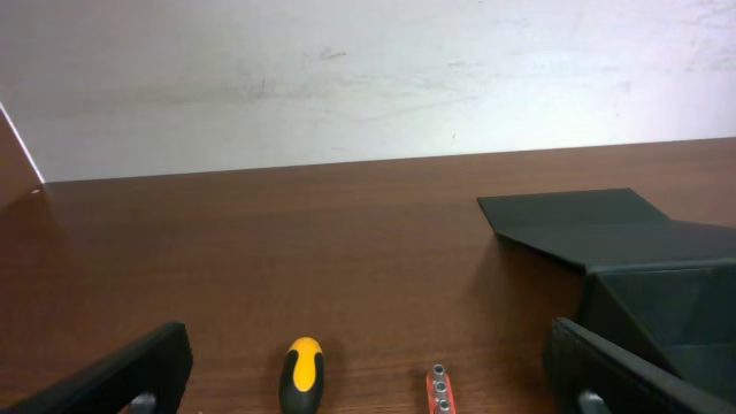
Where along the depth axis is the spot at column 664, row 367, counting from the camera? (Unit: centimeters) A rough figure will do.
Its depth is about 19 centimeters.
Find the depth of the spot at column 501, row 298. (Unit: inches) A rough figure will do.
Its depth is about 13 inches.
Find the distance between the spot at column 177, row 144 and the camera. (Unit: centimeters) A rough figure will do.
Around 59 centimeters.
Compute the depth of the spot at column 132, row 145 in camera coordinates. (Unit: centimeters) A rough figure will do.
About 59 centimeters.
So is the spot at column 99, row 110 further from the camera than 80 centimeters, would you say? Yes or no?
No.
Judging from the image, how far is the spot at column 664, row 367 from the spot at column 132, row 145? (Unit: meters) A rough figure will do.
I get 0.68 meters.
